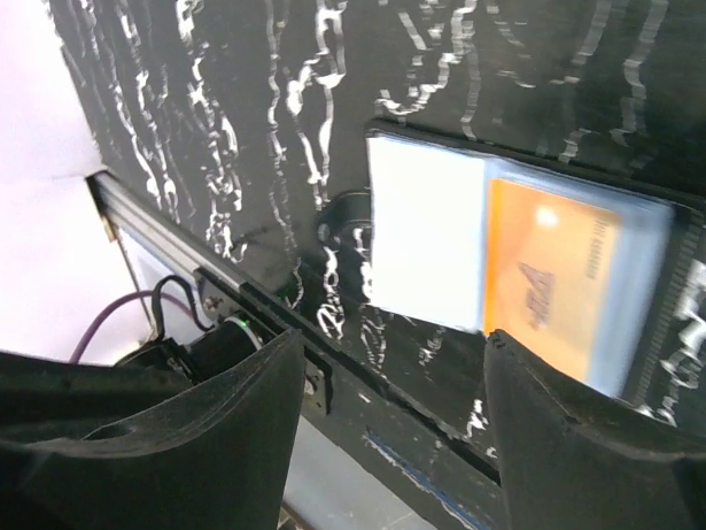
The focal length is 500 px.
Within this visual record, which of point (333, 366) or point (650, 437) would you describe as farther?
point (333, 366)

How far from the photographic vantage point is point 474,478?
34.8 centimetres

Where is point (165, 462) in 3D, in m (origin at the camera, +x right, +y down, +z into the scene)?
(-0.023, 0.024, 0.063)

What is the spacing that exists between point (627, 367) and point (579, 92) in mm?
117

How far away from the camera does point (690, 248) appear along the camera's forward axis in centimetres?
16.7

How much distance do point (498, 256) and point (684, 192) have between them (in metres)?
0.08

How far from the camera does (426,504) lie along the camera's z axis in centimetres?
41.1

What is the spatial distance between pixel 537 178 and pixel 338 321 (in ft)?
0.71

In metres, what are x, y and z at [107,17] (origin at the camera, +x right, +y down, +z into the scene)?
(-0.192, -0.194, 0.410)

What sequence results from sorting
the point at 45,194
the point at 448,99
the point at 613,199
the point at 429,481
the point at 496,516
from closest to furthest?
the point at 613,199 → the point at 448,99 → the point at 496,516 → the point at 429,481 → the point at 45,194

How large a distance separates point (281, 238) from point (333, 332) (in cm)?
8.2

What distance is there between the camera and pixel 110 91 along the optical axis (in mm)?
478

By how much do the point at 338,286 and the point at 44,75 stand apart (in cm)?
41.7

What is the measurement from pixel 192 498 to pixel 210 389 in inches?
1.16

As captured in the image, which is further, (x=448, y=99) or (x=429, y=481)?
(x=429, y=481)

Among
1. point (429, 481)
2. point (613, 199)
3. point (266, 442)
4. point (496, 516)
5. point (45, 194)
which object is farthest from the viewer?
point (45, 194)

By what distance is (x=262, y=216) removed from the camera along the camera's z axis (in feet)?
1.25

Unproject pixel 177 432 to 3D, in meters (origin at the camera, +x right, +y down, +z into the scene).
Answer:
(-0.026, 0.025, 0.075)

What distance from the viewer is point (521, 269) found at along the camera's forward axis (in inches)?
8.29

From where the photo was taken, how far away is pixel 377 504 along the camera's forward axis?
492 millimetres

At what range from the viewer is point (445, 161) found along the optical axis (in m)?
0.22

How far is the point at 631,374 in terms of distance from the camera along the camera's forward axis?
206 mm

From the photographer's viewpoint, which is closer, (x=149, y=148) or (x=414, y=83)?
(x=414, y=83)
